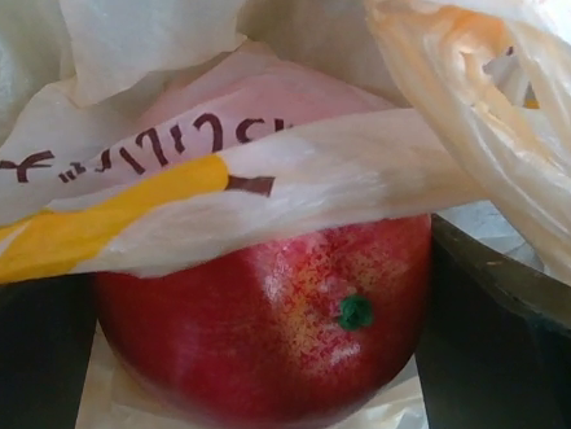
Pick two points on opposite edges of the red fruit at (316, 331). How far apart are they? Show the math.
True span ≈ 5.8 cm
Edge pixels: (129, 368), (422, 311)
Apparent span = √((422 - 129)² + (368 - 311)²) = 298 px
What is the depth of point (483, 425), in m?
0.09
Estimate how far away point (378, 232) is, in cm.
10.2
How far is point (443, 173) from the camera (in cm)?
9.7
